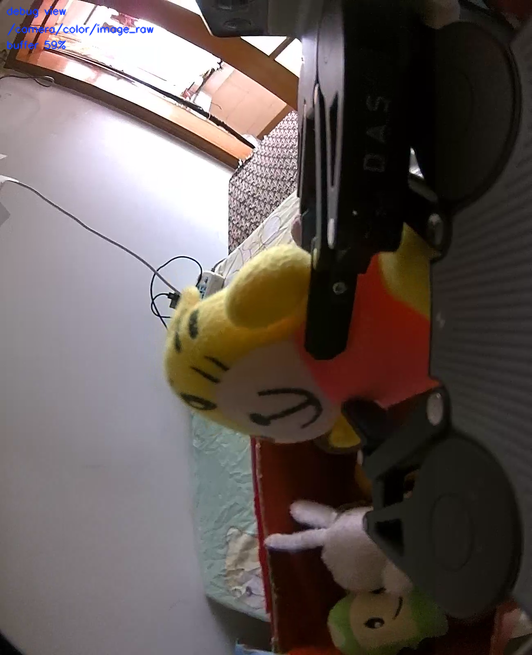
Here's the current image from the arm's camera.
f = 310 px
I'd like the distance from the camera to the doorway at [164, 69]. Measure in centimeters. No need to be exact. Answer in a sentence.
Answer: The estimated depth of the doorway at [164, 69] from the camera is 168 cm.
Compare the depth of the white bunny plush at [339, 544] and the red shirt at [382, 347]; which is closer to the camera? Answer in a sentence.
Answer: Weighing the white bunny plush at [339, 544] against the red shirt at [382, 347] for camera distance, the nearer is the red shirt.
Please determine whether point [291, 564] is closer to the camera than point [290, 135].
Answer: yes
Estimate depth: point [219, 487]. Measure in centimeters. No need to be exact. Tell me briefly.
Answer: Point [219, 487] lies at roughly 48 cm from the camera.
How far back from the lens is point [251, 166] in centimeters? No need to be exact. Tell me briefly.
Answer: Point [251, 166] has a depth from the camera of 116 cm.
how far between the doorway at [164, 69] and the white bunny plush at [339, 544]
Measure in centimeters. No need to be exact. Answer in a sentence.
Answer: From the doorway at [164, 69] to the white bunny plush at [339, 544] it is 274 cm.
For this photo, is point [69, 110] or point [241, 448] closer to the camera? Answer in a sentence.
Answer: Out of point [69, 110] and point [241, 448], closest to the camera is point [241, 448].
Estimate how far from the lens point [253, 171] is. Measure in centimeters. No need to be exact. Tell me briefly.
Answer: In camera coordinates, point [253, 171] has a depth of 113 cm.
